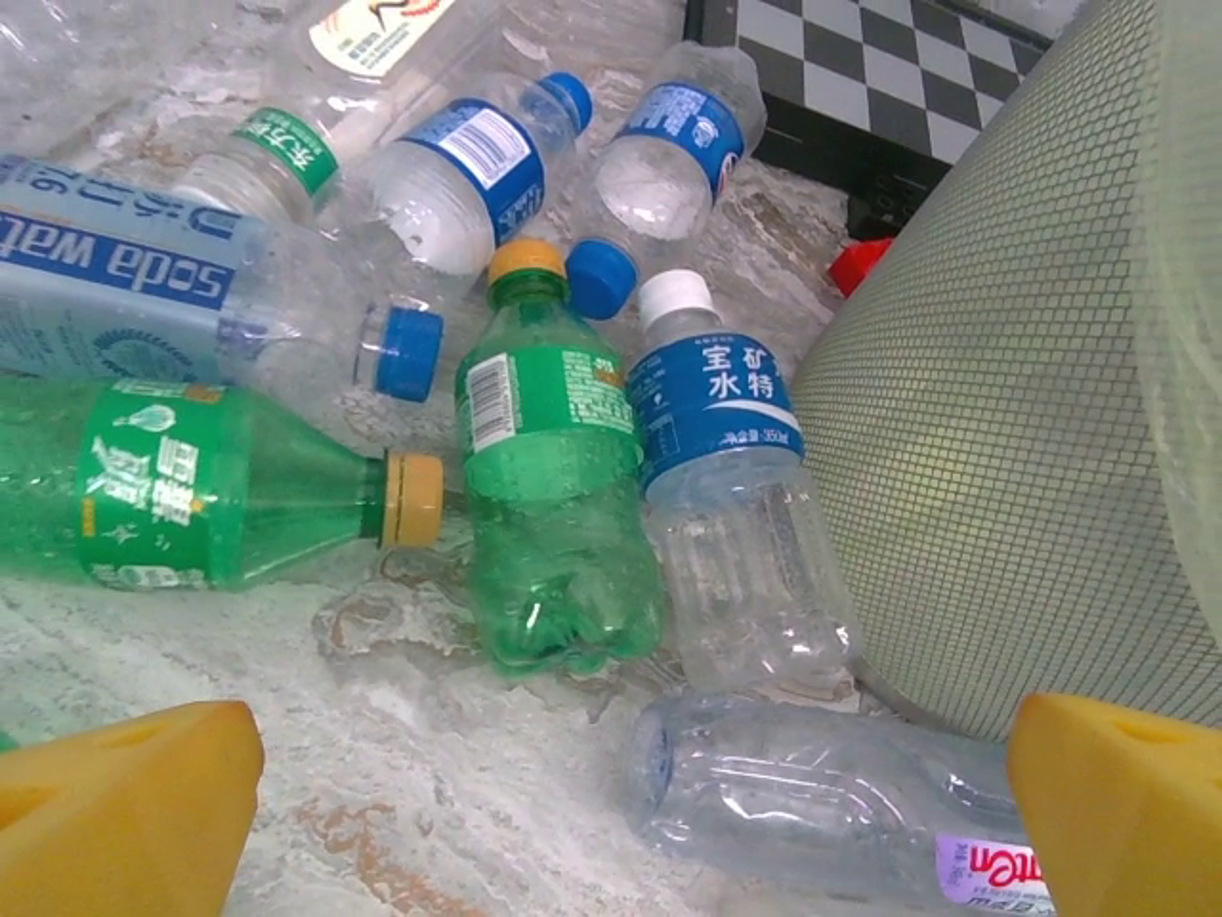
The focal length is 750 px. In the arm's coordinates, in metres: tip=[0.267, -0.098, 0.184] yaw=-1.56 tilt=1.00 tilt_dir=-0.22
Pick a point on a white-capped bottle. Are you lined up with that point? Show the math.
White-capped bottle: pixel (716, 411)
Where the gripper would land, going straight down: (450, 824)
Offset right in the picture ≈ 0.067 m
Offset up in the picture ≈ 0.126 m
Picture right, in the arm's axes = (cos(yaw), sin(yaw)) = (cos(-1.56), sin(-1.56)) = (0.011, -1.000)
Picture up, in the arm's axes = (-sin(yaw), cos(yaw)) = (1.000, 0.011)
Move = offset right × picture right + offset up × picture up = 0.067 × (0.011, -1.000) + 0.126 × (1.000, 0.011) = (0.127, -0.066) m
Goal = tip + move = (0.267, -0.098) + (0.127, -0.066) = (0.394, -0.164) m
Length of the move = √(0.127² + (-0.066)²) = 0.143 m
Lined up (within 0.02 m)? 0.143 ≥ 0.02, so no
